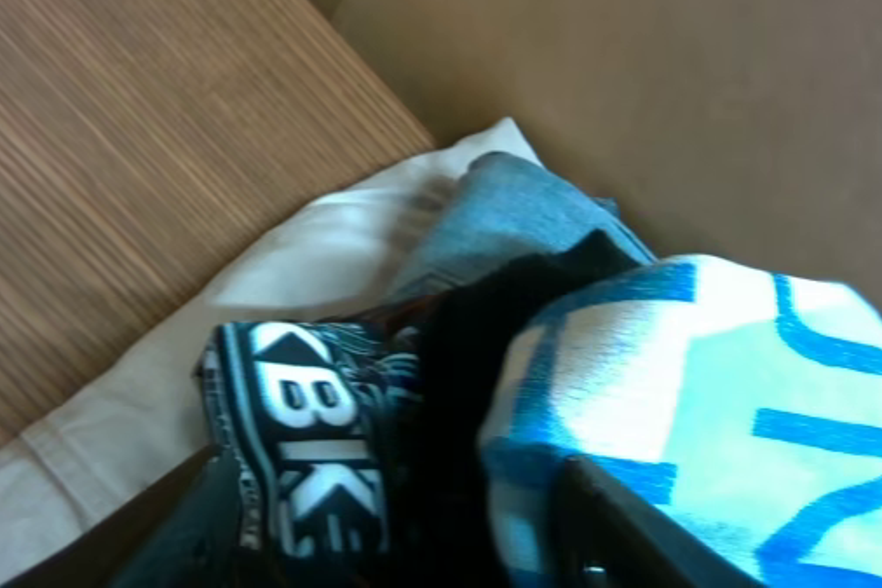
Question: Which way should I jog the tool to line it up with the cloth at pixel (124, 431), left or right?
1: left 2: right
Answer: 1: left

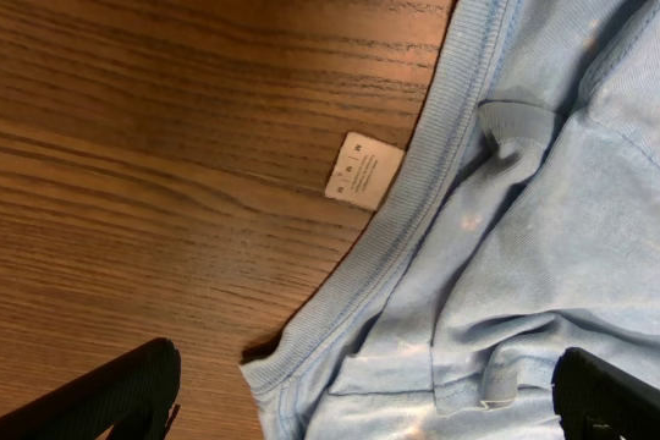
Question: Which way should I jog the tool to line it up with the cloth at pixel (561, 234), left or right?
1: left 2: right
Answer: 2: right

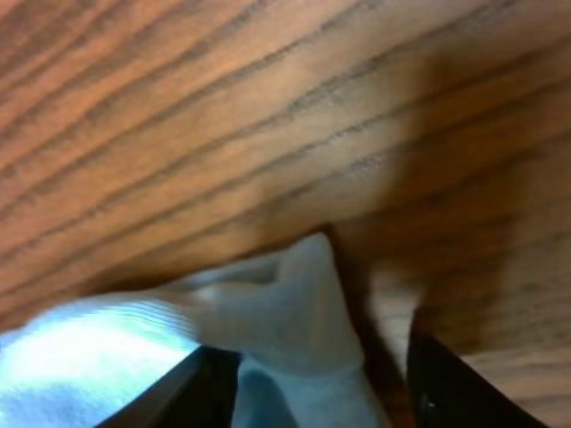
Question: Which way should I jog the tool to line it up with the cloth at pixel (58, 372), left or right?
1: right 2: left
Answer: 2: left

